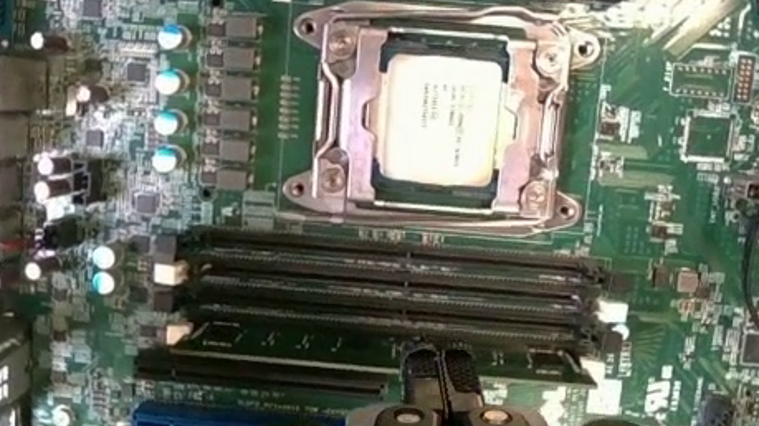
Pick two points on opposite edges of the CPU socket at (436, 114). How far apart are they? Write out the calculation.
True size: about 8.3 cm
Edges: (319, 106), (564, 124)
Apparent size = sqrt((564 - 319)^2 + (124 - 106)^2) = 246 px
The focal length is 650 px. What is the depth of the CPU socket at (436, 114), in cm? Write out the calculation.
Depth = focal length * true size / apparent size = 650 * 8.3 / 246 = 21.9 cm
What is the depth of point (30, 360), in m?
0.24
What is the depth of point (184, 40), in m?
0.22
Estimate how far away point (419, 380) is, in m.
0.13
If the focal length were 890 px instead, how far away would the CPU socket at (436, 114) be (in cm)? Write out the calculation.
Depth = focal length * true size / apparent size = 890 * 8.3 / 246 = 30.0 cm
